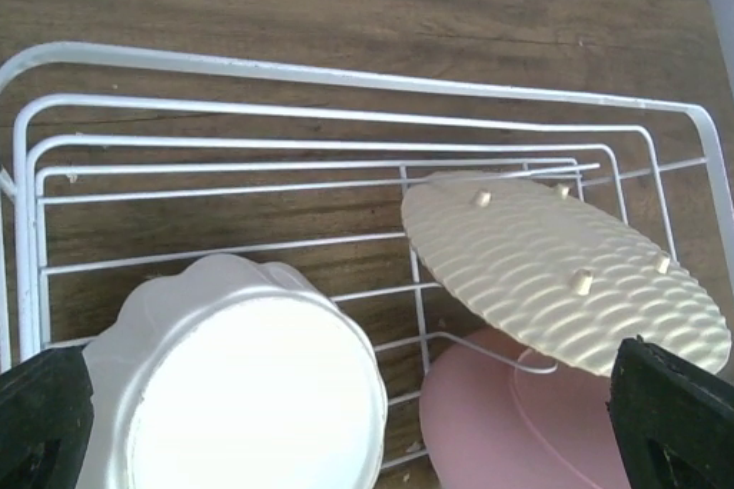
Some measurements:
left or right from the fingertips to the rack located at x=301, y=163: left
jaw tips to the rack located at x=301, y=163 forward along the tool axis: 22.3 cm
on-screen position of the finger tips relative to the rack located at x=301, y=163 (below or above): below
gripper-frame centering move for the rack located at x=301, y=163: 2.7 cm left, then 5.8 cm down
